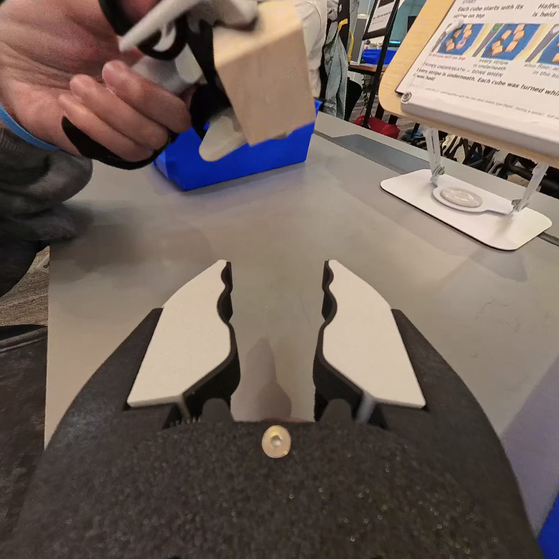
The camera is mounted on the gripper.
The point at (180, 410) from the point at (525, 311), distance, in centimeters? 33.4 cm
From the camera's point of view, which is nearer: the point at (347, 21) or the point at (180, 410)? The point at (180, 410).
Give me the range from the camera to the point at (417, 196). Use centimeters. Close to 40.2 cm.
